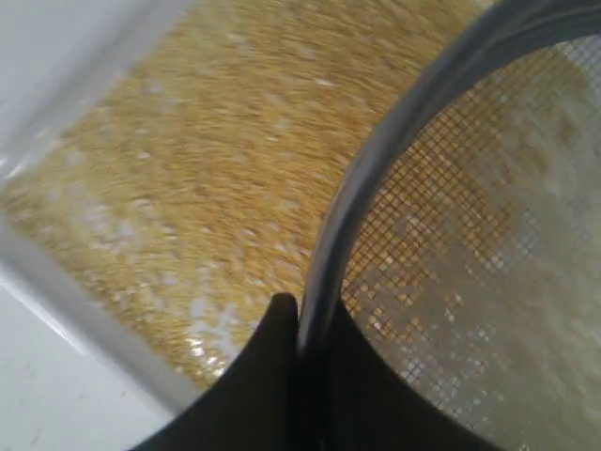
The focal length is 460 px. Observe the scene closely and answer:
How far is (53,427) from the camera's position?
18.9 centimetres

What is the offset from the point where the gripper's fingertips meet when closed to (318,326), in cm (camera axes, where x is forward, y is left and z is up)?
(-2.4, -0.2, 0.7)

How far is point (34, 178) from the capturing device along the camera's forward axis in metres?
0.181

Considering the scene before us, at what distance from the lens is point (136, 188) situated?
0.616 ft

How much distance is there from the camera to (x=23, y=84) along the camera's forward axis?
0.179 metres

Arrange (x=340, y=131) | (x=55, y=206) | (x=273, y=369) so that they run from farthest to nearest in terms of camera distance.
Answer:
(x=340, y=131) > (x=55, y=206) > (x=273, y=369)

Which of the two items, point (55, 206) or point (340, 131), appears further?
point (340, 131)

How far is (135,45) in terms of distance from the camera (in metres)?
0.186

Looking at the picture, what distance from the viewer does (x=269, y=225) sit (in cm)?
19.9

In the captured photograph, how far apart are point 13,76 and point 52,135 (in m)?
0.027

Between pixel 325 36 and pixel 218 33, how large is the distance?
0.046m

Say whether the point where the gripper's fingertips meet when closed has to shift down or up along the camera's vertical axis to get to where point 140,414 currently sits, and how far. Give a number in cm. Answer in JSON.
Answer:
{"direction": "down", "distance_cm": 5.6}

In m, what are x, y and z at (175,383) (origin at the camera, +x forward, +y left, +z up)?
(0.192, 0.051, -0.074)

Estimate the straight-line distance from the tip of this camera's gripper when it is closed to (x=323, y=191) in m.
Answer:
0.092

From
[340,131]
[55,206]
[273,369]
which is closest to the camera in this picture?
[273,369]

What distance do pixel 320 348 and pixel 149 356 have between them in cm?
12.4

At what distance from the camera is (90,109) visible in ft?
0.603

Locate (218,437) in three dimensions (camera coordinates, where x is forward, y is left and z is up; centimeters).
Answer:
(6.1, 1.1, -3.1)

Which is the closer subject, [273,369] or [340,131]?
[273,369]

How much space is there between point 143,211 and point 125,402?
3.14 inches

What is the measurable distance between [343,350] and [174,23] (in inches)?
6.11

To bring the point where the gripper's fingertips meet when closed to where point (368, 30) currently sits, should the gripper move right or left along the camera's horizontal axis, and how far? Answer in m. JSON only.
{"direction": "right", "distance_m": 0.029}

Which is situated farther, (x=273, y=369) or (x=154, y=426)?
(x=154, y=426)

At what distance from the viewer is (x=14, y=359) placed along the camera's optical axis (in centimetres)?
18.5

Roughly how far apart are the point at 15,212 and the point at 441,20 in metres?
0.198

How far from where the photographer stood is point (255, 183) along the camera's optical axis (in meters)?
0.197

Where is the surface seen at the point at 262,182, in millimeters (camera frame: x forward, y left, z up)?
(198, 16, 9)
